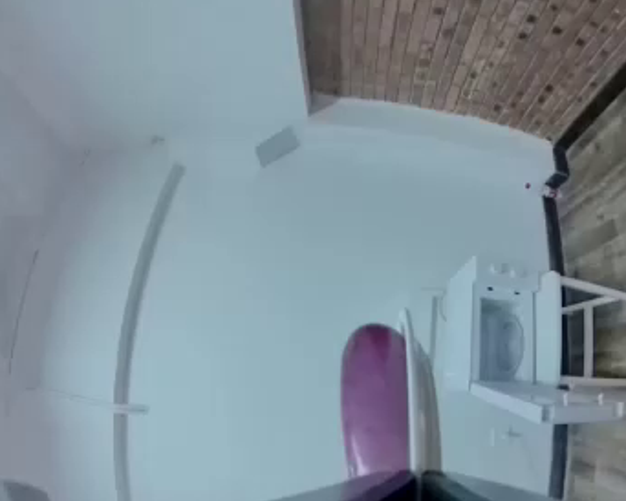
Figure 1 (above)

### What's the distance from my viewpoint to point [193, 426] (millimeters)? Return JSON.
{"value_mm": 1083}

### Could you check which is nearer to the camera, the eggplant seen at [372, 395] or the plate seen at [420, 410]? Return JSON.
{"value": "plate"}

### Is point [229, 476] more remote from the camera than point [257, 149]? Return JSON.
{"value": false}

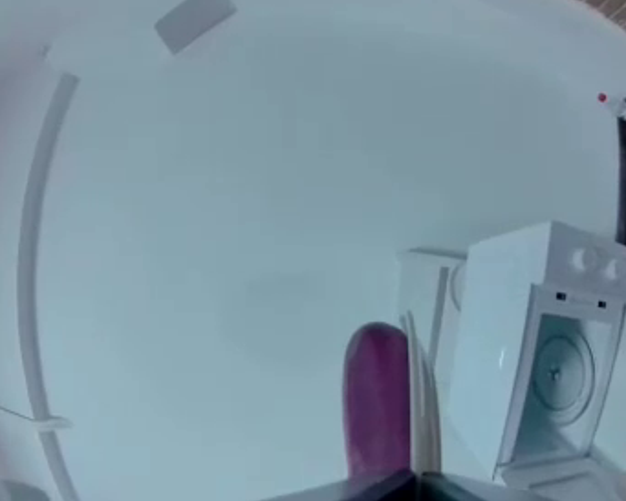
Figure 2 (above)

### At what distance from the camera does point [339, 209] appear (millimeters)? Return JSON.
{"value_mm": 725}

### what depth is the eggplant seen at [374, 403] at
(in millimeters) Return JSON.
{"value_mm": 121}

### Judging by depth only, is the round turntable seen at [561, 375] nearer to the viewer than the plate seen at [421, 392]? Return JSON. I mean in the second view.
{"value": false}

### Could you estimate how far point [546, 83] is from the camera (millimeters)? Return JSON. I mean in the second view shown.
{"value_mm": 671}

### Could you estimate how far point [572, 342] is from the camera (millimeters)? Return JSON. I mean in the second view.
{"value_mm": 382}

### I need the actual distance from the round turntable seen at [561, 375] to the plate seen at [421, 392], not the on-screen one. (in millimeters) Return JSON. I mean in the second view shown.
{"value_mm": 587}

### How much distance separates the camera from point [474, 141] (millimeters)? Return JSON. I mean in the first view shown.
{"value_mm": 1270}

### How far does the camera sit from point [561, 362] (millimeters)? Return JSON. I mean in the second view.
{"value_mm": 400}

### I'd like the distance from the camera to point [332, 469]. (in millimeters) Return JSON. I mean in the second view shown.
{"value_mm": 664}

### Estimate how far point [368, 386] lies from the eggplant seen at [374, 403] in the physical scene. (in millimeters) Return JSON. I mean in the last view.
{"value_mm": 9}

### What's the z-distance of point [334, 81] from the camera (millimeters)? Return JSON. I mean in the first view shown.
{"value_mm": 1396}

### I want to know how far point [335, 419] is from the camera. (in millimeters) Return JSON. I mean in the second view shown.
{"value_mm": 675}

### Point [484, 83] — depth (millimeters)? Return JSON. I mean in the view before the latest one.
{"value_mm": 1117}

